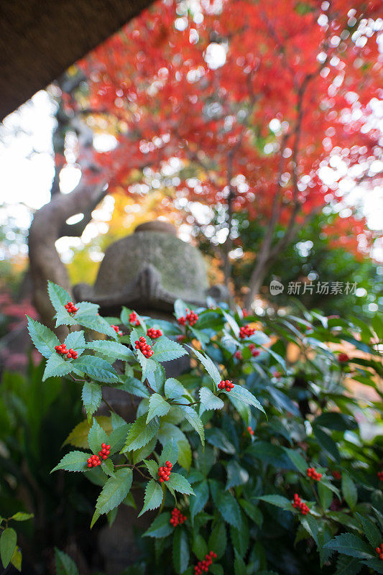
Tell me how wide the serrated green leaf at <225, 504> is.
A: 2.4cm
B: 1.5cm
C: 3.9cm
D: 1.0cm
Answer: C
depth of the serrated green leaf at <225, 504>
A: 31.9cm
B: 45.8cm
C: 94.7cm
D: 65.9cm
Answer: D
